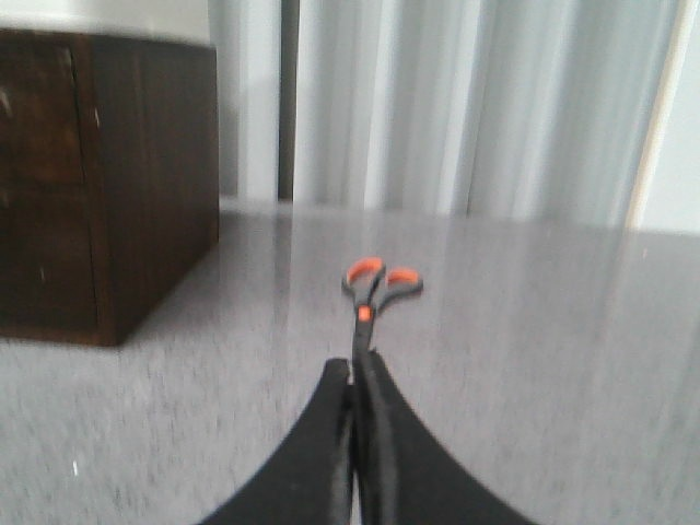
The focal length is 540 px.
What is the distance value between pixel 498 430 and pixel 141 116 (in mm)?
328

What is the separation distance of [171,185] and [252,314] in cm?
13.1

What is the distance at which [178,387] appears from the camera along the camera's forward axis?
356mm

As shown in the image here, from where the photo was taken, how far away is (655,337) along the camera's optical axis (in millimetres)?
476

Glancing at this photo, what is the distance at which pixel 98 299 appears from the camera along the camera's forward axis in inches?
14.87

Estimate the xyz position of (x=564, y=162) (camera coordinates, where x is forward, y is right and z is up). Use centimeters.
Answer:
(78.8, 31.8, 12.7)

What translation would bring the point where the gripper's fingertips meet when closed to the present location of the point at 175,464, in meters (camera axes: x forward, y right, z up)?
(0.175, -0.095, -0.083)

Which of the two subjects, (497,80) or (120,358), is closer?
(120,358)

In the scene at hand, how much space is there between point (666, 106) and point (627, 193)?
127mm

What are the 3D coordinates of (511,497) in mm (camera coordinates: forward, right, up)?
(286, 87, -130)

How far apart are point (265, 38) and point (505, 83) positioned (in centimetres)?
33.8

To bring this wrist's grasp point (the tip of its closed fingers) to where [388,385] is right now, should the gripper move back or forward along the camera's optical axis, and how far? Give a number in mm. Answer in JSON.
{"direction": "back", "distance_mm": 19}

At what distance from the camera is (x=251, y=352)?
15.83 inches

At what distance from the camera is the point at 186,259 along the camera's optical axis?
51.9 cm

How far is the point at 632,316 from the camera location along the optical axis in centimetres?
51.3

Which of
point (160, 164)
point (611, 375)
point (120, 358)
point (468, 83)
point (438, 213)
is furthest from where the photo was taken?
point (438, 213)

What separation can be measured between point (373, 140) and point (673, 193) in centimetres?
43.4

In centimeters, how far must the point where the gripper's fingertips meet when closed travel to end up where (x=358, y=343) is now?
29.4

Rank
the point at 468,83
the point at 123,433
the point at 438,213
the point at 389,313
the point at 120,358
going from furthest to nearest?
the point at 438,213 → the point at 468,83 → the point at 389,313 → the point at 120,358 → the point at 123,433

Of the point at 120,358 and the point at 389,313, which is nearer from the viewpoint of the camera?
the point at 120,358

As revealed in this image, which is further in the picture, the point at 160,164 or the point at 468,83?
the point at 468,83

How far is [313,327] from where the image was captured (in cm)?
44.7

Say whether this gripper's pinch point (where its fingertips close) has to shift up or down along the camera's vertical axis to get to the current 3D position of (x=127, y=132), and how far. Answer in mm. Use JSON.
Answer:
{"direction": "up", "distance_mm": 113}

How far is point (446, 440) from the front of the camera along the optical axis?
325mm

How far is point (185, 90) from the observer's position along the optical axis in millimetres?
477

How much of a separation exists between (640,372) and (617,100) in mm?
473

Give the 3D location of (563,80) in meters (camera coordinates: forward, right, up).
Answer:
(0.744, 0.298, 0.232)
